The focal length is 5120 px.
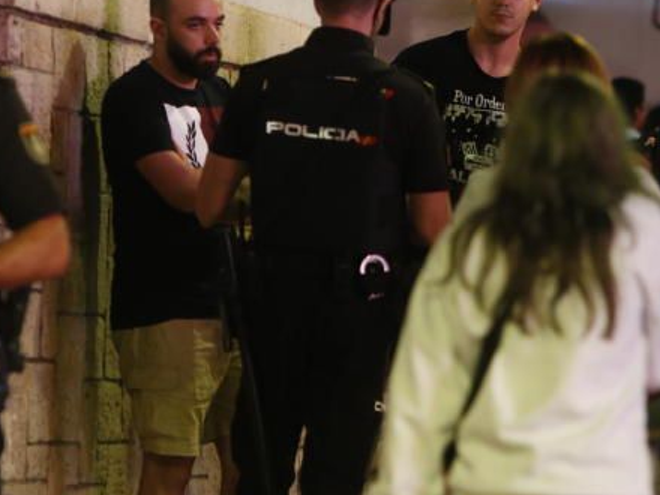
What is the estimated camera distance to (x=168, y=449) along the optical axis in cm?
1558

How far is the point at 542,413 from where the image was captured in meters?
9.14

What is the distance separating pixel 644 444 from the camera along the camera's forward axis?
9.38 meters

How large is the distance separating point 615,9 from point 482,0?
31.3 metres

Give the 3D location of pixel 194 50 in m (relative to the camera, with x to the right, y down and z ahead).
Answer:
(-0.41, -0.60, 15.59)

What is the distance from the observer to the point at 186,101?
51.7 ft

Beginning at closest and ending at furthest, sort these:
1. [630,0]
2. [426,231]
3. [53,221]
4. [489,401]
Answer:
[489,401]
[53,221]
[426,231]
[630,0]

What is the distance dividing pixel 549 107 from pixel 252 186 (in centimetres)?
494

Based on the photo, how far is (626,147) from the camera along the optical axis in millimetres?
9534

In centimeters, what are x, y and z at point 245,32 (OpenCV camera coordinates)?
(-30, -76, 1817)

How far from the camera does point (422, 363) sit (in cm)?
933

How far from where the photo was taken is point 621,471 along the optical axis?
917 centimetres

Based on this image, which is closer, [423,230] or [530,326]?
[530,326]

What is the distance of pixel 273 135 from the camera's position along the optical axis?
14.2m

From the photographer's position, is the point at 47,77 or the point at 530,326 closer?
the point at 530,326

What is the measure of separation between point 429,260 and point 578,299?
0.44 metres

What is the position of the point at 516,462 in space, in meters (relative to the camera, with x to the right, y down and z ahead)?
(0.33, 0.38, 9.11)

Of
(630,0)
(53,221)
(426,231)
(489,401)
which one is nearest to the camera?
(489,401)

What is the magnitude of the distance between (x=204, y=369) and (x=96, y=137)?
92 centimetres

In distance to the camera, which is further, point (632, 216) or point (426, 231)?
point (426, 231)

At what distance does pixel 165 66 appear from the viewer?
51.7 ft

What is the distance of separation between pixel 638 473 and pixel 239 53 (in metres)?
8.86

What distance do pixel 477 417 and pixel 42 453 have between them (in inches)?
245
